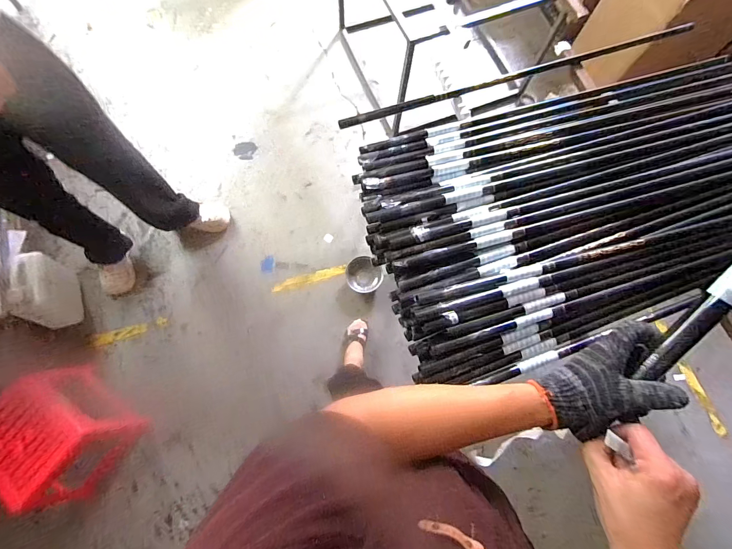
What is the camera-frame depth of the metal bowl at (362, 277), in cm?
142.5
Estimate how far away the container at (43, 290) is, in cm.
121.5
